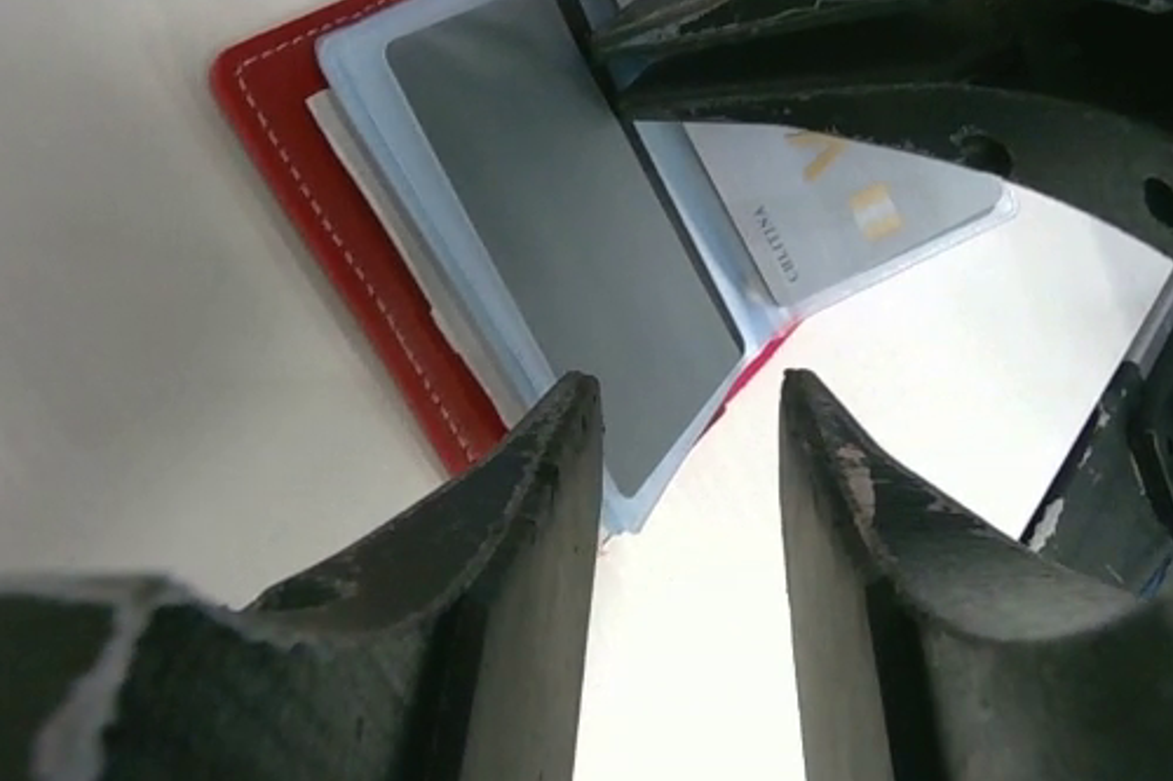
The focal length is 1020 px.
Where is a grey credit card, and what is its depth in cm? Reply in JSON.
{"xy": [521, 130], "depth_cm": 17.6}
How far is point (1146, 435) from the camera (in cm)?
35.0
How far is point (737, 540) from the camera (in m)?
0.22
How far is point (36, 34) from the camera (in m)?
0.13
